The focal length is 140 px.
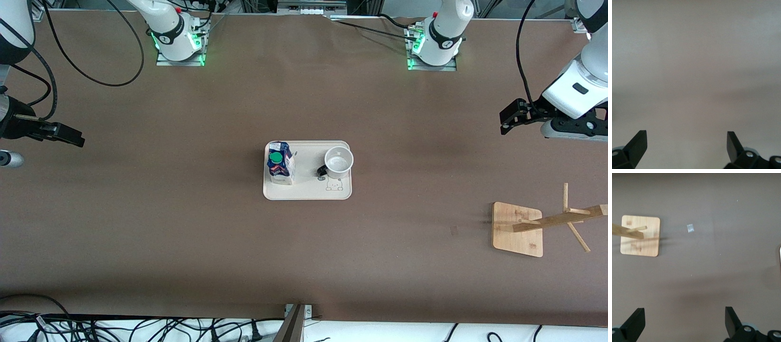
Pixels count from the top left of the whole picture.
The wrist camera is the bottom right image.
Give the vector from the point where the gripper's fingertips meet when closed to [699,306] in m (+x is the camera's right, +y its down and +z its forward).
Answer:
(0.025, 0.142, 0.409)

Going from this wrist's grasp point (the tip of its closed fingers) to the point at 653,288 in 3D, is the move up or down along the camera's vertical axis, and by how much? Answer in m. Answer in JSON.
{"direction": "down", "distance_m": 0.069}

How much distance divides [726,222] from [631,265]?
43.6 centimetres

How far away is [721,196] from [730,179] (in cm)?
7.8

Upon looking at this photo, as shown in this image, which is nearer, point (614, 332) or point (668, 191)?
point (614, 332)

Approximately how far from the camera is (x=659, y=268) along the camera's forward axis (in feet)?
1.88

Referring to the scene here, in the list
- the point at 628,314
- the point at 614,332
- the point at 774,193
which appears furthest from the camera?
the point at 628,314

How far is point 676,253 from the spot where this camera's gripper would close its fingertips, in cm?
41.8

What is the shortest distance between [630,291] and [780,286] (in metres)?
0.63

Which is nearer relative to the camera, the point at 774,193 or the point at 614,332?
the point at 614,332

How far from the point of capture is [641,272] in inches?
22.70

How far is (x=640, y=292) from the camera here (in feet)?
1.90

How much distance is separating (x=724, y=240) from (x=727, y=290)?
209mm

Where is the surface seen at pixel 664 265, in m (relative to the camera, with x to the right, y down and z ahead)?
(-0.132, 0.033, 0.571)

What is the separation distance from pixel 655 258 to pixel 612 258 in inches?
7.60

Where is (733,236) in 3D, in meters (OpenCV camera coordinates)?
(0.152, -0.083, 0.555)

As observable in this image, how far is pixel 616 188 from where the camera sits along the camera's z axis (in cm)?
56.4

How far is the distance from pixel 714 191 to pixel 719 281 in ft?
1.19

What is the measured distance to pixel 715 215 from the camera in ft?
1.82

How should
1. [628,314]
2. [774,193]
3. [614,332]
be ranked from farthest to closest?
[628,314]
[774,193]
[614,332]

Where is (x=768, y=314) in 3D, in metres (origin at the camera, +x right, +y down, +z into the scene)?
(0.300, 0.236, 0.563)

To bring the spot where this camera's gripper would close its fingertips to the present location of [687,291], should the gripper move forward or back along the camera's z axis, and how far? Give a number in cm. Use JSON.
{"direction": "forward", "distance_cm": 40.8}

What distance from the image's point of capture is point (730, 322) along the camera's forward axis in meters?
0.12

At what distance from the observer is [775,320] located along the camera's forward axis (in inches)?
22.17

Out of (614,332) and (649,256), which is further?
(649,256)

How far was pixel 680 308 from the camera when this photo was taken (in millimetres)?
576

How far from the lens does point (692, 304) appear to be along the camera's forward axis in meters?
0.57
